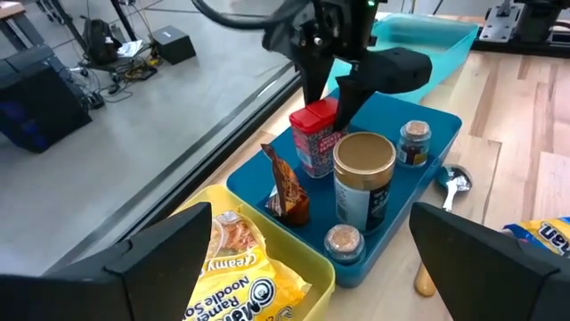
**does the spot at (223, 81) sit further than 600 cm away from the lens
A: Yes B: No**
B: No

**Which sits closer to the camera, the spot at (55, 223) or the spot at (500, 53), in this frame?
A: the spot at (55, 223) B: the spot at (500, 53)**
B: the spot at (500, 53)

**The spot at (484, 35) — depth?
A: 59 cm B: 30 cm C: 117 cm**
A: 59 cm

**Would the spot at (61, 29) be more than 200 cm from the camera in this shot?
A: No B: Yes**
B: Yes

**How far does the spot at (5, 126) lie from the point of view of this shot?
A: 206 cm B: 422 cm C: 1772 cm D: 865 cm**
A: 206 cm

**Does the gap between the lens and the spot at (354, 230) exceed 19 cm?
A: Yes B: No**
A: Yes

